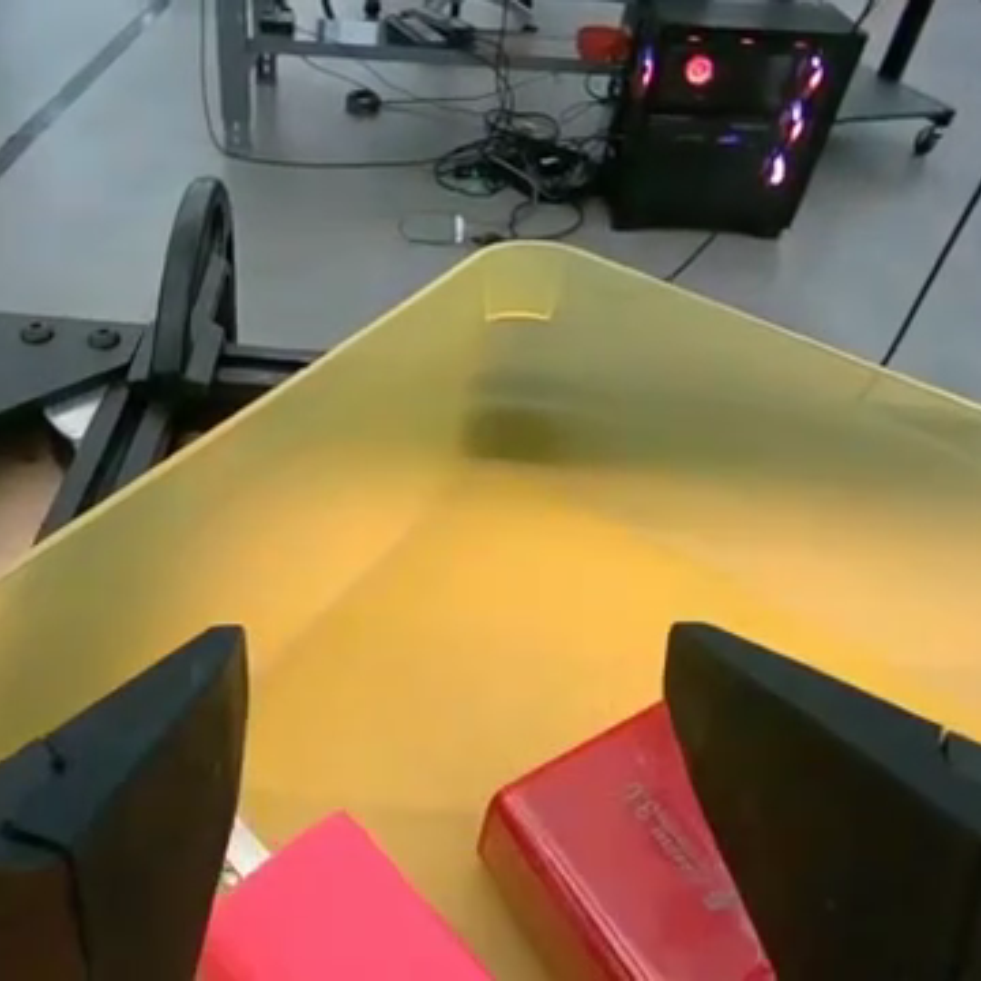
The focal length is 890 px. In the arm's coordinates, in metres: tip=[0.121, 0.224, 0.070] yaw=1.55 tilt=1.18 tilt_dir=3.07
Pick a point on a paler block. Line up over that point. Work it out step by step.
Paler block: pixel (331, 914)
Spot straight below the gripper: (395, 866)
Gap right in the picture ≈ -0.011 m
Gap up in the picture ≈ -0.008 m
Picture right, in the arm's axes = (cos(yaw), sin(yaw)) = (cos(1.55), sin(1.55)) = (0.021, 1.000)
Picture up, in the arm's axes = (-sin(yaw), cos(yaw)) = (-1.000, 0.021)
Move = gap right × picture right + gap up × picture up = -0.011 × (0.021, 1.000) + (-0.008) × (-1.000, 0.021) = (0.008, -0.011) m
Goal = tip + move = (0.121, 0.224) + (0.008, -0.011) = (0.129, 0.213) m
Length of the move = √(0.008² + (-0.011)²) = 0.014 m
Lined up to begin with (within 0.02 m)? 0.014 < 0.02, so yes
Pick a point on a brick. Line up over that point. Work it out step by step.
Brick: pixel (625, 851)
Spot straight below the gripper: (395, 866)
Gap right in the picture ≈ 0.038 m
Gap up in the picture ≈ 0.000 m
Picture right, in the arm's axes = (cos(yaw), sin(yaw)) = (cos(1.55), sin(1.55)) = (0.021, 1.000)
Picture up, in the arm's axes = (-sin(yaw), cos(yaw)) = (-1.000, 0.021)
Move = gap right × picture right + gap up × picture up = 0.038 × (0.021, 1.000) + 0.000 × (-1.000, 0.021) = (0.001, 0.038) m
Goal = tip + move = (0.121, 0.224) + (0.001, 0.038) = (0.122, 0.262) m
Length of the move = √(0.001² + 0.038²) = 0.038 m
Lined up to begin with (within 0.02 m)? 0.038 ≥ 0.02, so no
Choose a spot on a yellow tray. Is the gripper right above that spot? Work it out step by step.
Yellow tray: pixel (802, 519)
Spot straight below the gripper: (395, 866)
Gap right in the picture ≈ 0.103 m
Gap up in the picture ≈ 0.090 m
Picture right, in the arm's axes = (cos(yaw), sin(yaw)) = (cos(1.55), sin(1.55)) = (0.021, 1.000)
Picture up, in the arm's axes = (-sin(yaw), cos(yaw)) = (-1.000, 0.021)
Move = gap right × picture right + gap up × picture up = 0.103 × (0.021, 1.000) + 0.090 × (-1.000, 0.021) = (-0.088, 0.105) m
Goal = tip + move = (0.121, 0.224) + (-0.088, 0.105) = (0.033, 0.329) m
Length of the move = √((-0.088)² + 0.105²) = 0.137 m
Lined up (within 0.02 m)? 0.137 ≥ 0.02, so no
